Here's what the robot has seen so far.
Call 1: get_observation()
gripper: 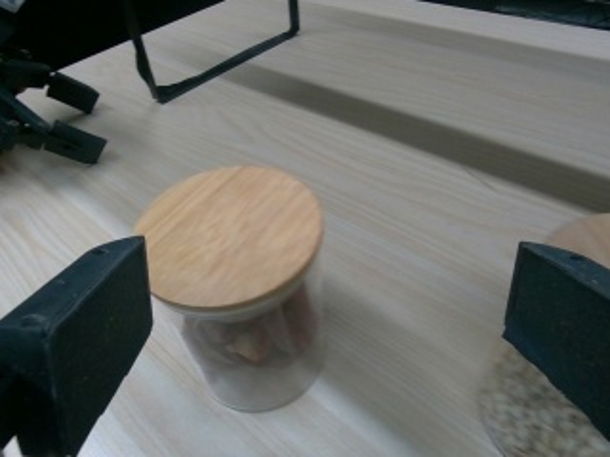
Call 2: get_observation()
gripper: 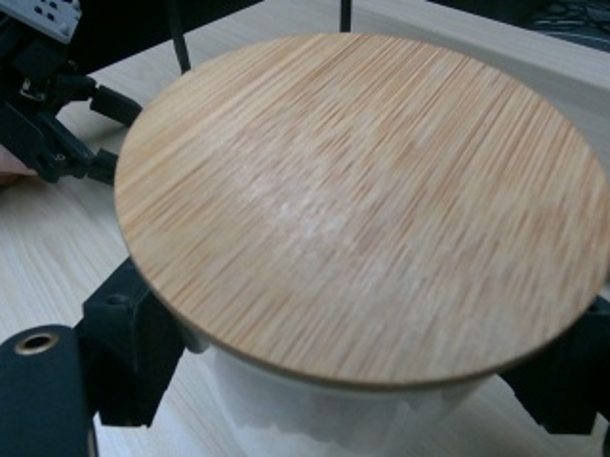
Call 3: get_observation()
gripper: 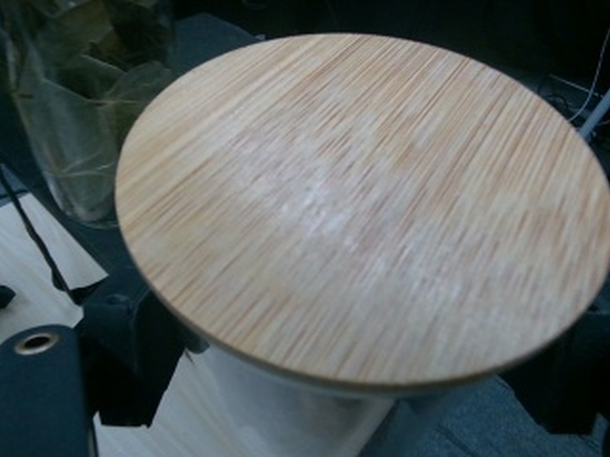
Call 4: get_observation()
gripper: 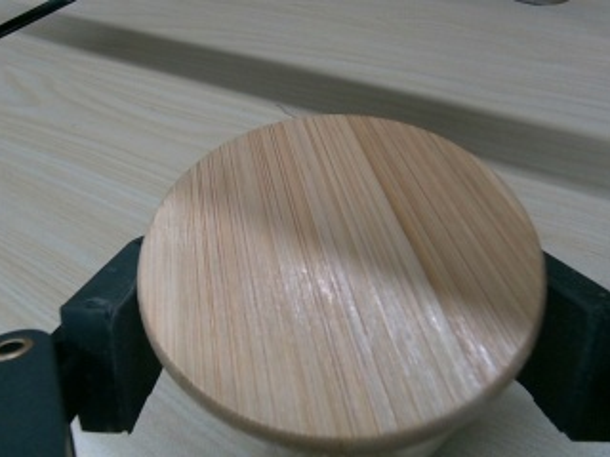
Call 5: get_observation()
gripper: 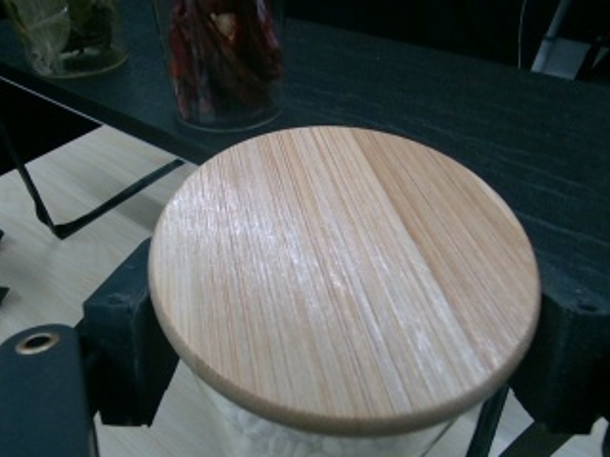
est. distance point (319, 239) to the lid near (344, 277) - 0.009 metres
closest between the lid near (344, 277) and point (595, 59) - the lid near (344, 277)
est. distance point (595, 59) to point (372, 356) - 1.764 metres
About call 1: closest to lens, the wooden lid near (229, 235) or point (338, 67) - the wooden lid near (229, 235)
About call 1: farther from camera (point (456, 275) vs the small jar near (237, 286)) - point (456, 275)
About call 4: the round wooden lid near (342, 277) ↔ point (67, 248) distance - 0.168 metres
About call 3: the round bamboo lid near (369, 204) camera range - 0.062 metres
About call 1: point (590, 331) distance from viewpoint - 0.071 metres
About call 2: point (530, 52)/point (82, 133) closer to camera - point (82, 133)
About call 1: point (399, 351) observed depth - 0.200 metres
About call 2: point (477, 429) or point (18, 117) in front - point (477, 429)
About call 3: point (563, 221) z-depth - 0.064 metres
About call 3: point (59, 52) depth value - 0.131 metres
